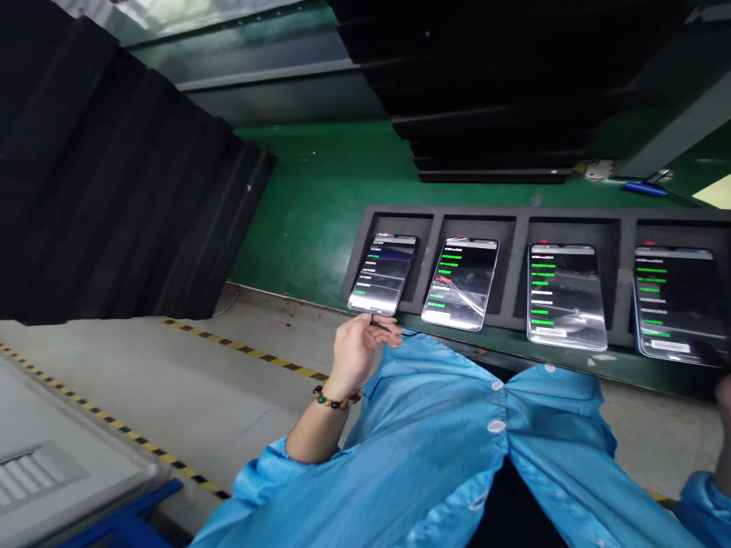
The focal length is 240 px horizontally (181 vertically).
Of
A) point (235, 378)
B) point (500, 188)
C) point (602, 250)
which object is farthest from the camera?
point (235, 378)

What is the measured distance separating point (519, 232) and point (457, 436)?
319mm

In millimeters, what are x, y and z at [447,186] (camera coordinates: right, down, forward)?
(139, -197, 384)

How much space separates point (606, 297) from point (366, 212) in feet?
1.210

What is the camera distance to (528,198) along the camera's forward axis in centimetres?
32.4

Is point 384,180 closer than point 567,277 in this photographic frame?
No

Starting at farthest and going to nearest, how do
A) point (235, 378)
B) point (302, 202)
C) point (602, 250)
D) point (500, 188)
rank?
point (235, 378) > point (302, 202) > point (500, 188) > point (602, 250)

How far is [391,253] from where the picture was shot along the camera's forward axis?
14.80 inches

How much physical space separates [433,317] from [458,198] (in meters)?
0.257

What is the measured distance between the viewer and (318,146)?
53.3cm

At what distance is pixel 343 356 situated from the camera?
31.1 cm

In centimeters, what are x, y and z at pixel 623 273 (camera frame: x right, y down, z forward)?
(30.2, -0.1, 23.6)

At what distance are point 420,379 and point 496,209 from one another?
0.401m

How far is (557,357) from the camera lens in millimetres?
272

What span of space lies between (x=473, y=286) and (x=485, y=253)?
65mm

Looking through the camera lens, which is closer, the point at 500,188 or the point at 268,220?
the point at 500,188

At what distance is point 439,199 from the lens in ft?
1.255

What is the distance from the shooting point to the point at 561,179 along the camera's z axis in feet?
0.988

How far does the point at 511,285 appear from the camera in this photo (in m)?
0.285

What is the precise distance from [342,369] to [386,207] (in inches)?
12.87

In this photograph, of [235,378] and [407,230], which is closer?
[407,230]

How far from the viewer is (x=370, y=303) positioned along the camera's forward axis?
1.163 ft

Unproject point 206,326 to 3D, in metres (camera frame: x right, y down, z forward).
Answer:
(-1.046, 0.461, 1.760)
